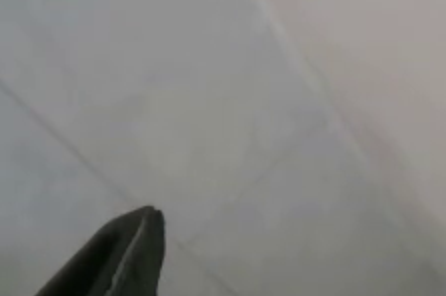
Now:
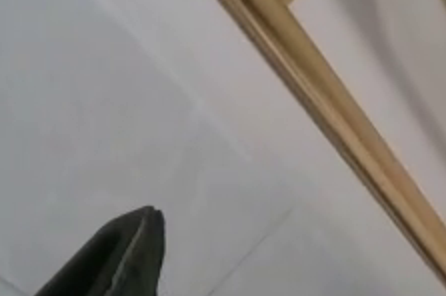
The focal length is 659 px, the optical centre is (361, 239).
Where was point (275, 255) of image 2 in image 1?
[310, 156]
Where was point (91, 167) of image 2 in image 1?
[167, 59]
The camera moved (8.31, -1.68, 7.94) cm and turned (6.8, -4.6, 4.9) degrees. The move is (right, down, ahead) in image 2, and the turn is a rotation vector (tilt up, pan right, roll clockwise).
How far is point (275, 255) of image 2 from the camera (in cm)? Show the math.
Same point in image 1: (310, 156)
Lens distortion: small
Without the rotation = (310, 156) rotated by (-6.8, 4.6, -4.9) degrees = (360, 237)
Shift in x = 360 - 275 = 85 px
Pixels from centre = 360 - 361 = -1 px
Depth = (focal length * move right - pixels from centre * move ahead) / shift = (659 * 8.31 - (-1) * 7.94) / 85 = (5476.29 - (-7.94)) / 85 = 5484.23 / 85 = 64.5 cm
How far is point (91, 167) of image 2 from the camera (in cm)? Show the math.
Same point in image 1: (167, 59)
Lens distortion: small
Without the rotation = (167, 59) rotated by (-6.8, 4.6, -4.9) degrees = (216, 158)
Shift in x = 216 - 91 = 125 px
Pixels from centre = 216 - 361 = -145 px
Depth = (focal length * move right - pixels from centre * move ahead) / shift = (659 * 8.31 - (-145) * 7.94) / 125 = (5476.29 - (-1151.3)) / 125 = 6627.59 / 125 = 53.0 cm
